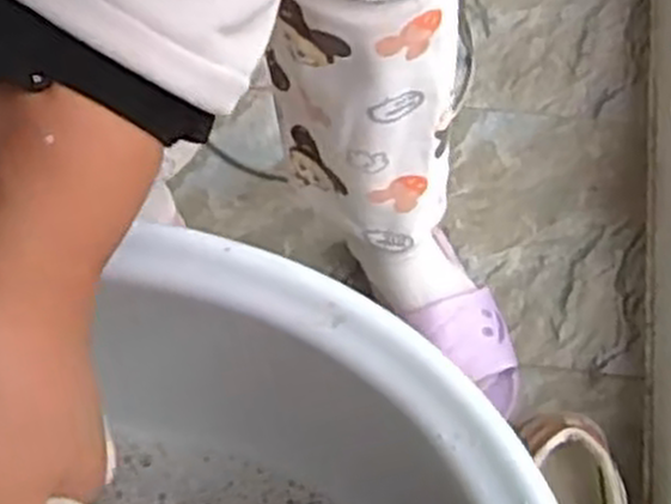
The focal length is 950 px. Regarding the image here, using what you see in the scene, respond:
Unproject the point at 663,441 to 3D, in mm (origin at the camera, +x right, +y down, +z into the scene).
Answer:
(292, 168, 819)

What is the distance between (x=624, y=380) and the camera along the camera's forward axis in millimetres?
866

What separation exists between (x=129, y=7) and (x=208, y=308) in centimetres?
38.5

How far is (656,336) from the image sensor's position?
882mm

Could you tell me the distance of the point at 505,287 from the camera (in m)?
0.931

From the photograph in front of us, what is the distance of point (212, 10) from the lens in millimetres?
277

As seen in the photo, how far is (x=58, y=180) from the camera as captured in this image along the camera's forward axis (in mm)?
273

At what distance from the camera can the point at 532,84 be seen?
1051 mm

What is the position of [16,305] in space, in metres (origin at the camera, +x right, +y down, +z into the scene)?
(-0.088, 0.015, 0.274)

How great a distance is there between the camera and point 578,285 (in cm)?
92.1

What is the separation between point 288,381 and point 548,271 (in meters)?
0.408

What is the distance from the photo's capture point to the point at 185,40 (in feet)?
0.902

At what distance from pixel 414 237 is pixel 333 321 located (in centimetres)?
42.1

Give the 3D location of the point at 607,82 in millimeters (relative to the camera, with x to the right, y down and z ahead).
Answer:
(304, -188, 1035)

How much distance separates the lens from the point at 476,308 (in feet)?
2.799
